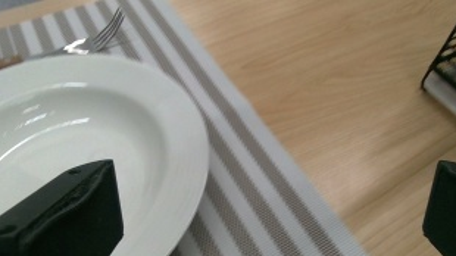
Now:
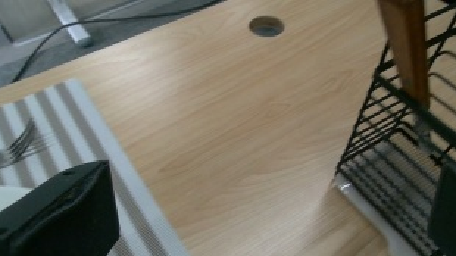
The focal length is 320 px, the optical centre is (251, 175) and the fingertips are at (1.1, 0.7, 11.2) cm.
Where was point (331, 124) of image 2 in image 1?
[414, 41]
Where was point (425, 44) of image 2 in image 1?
out of view
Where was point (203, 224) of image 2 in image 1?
[289, 114]
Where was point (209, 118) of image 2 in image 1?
[289, 27]
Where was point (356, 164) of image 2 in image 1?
[452, 67]
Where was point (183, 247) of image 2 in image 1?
[269, 132]
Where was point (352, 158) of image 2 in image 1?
[448, 59]
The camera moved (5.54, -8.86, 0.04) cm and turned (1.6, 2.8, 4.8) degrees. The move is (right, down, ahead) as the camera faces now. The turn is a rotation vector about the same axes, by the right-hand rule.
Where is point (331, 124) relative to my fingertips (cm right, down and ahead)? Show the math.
In image 1: (414, 41)
Lens distortion: small
Corrected for the turn = (414, 41) rotated by (-1.6, -2.8, -4.8) degrees = (382, 42)
Shift in y = 42 - 124 = -82 px
Pixels from centre = 42 - 175 = -133 px
Depth = (focal length * move down - pixels from centre * move ahead) / shift = (320 * (-8.86) - (-133) * 0.04) / (-82) = (-2835.2 - (-5.32)) / (-82) = -2829.88 / (-82) = 34.5 cm
Right of the camera = (x - centre x) * depth / focal length = (331 - 251) * 34.5 / 320 = 8.6 cm
Down from the camera = (y - centre y) * depth / focal length = (124 - 175) * 34.5 / 320 = -5.5 cm
Offset = (right, down, depth) - fingertips = (8.6, -5.5, 34.5) - (1.1, 0.7, 11.2) = (7.5, -6.2, 23.3) cm
Between the fingers? no
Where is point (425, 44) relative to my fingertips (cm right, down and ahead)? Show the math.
In image 1: out of view, so can't triangulate
Depth by eye ~ 13.5 cm
Right of the camera ~ 7.5 cm
Down from the camera ~ -5.6 cm
Offset = (right, down, depth) - fingertips = (7.5, -5.6, 13.5) - (1.1, 0.7, 11.2) = (6.4, -6.3, 2.3) cm
Between the fingers? no
